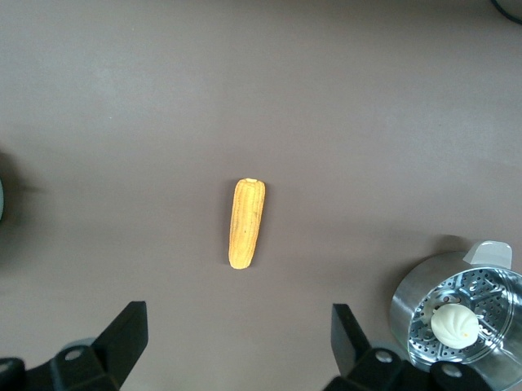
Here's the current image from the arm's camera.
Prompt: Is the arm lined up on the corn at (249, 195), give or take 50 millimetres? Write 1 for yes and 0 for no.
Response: 1

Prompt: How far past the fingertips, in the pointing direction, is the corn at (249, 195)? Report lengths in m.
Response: 0.352 metres

